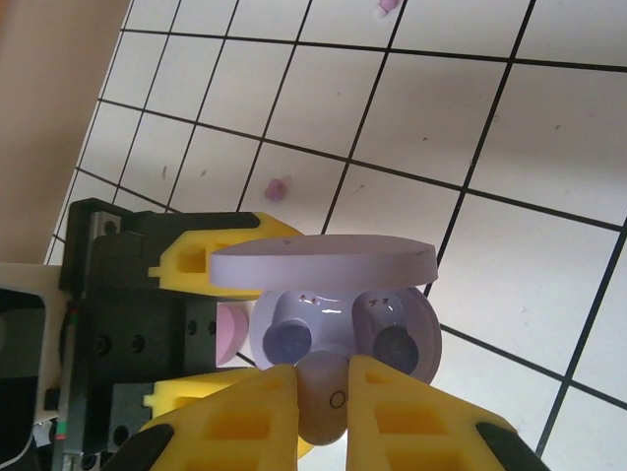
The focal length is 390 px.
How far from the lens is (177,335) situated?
0.16 m

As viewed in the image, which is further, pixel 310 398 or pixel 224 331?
pixel 224 331

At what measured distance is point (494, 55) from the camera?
29.0cm

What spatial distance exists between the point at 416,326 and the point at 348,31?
1.053 feet

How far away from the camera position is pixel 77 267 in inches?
5.36

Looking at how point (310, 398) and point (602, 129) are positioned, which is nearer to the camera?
point (310, 398)

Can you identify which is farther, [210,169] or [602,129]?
[210,169]

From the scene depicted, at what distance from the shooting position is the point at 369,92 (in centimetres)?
33.6

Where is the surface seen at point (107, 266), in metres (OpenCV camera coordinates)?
(-0.069, 0.010, 0.130)

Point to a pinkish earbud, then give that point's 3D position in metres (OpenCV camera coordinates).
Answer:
(279, 186), at (-0.032, -0.045, 0.361)

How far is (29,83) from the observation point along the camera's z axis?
52.8cm

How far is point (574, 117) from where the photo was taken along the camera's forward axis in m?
0.26

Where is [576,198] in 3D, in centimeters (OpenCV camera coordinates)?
(17.2, -2.4, 25.2)

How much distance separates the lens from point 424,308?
117mm

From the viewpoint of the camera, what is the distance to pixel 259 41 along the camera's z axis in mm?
407

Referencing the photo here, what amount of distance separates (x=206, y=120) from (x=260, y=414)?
0.41 meters

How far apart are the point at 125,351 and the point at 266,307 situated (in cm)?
5.5

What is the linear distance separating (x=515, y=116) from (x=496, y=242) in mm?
92
